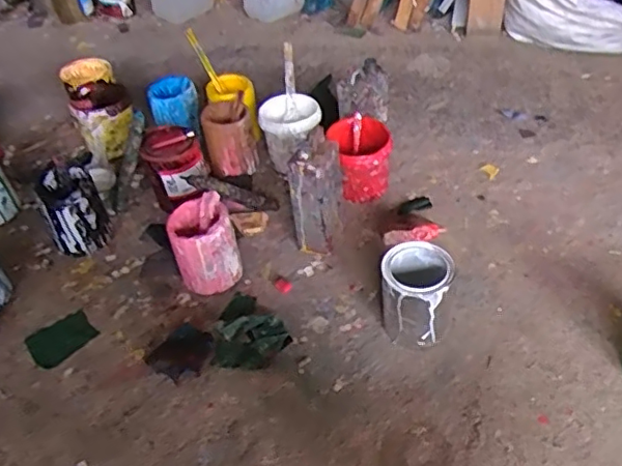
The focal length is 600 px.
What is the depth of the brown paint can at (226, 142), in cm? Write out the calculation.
Opposite edges: (221, 101), (238, 177)
True size ≈ 15.7 cm
Apparent size = √((238 − 221)² + (177 − 101)²) = 78 px
Distance from the camera = focal length × true size ÷ apparent size = 600 × 15.7 ÷ 78 = 120.8 cm
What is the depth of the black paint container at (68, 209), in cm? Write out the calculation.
Opposite edges: (52, 162), (91, 254)
True size ≈ 18.1 cm
Apparent size = √((91 − 52)² + (254 − 162)²) = 100 px
Distance from the camera = focal length × true size ÷ apparent size = 600 × 18.1 ÷ 100 = 108.6 cm
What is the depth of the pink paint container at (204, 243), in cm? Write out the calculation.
Opposite edges: (189, 200), (221, 293)
True size ≈ 16.7 cm
Apparent size = √((221 − 189)² + (293 − 200)²) = 98 px
Distance from the camera = focal length × true size ÷ apparent size = 600 × 16.7 ÷ 98 = 102.2 cm
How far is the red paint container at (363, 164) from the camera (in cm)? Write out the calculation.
Opposite edges: (358, 113), (358, 203)
True size ≈ 17.9 cm
Apparent size = 203 − 113 = 90 px
Distance from the camera = focal length × true size ÷ apparent size = 600 × 17.9 ÷ 90 = 119.3 cm
